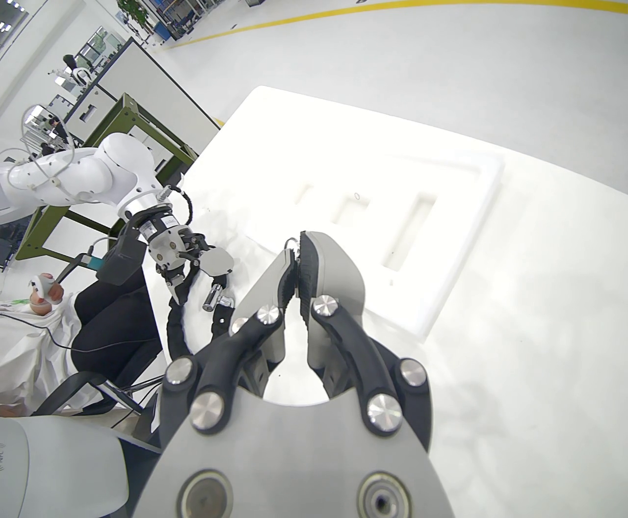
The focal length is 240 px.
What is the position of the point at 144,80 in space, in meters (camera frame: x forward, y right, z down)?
(1.491, -1.045, -1.134)

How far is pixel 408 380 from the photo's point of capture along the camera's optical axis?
0.067m

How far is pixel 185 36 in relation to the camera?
14.933 ft

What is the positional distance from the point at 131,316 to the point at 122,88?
5.289 feet

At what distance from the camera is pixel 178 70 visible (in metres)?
3.982

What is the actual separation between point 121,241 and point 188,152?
1.025m

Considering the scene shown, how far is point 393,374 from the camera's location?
6.9 cm

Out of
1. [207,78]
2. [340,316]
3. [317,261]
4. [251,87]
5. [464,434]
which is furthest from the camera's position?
[207,78]

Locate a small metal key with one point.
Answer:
[289, 241]

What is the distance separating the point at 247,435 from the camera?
0.173ft

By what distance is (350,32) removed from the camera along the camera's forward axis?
167.0cm

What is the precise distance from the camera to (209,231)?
1.721 feet

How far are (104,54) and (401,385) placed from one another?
6.698 metres

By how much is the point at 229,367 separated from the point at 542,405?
26.8cm

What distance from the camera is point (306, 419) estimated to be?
5.6 centimetres

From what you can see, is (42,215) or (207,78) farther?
(207,78)

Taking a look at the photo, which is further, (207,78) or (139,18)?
(139,18)

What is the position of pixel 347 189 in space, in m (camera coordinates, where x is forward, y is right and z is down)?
(0.329, 0.063, -0.086)
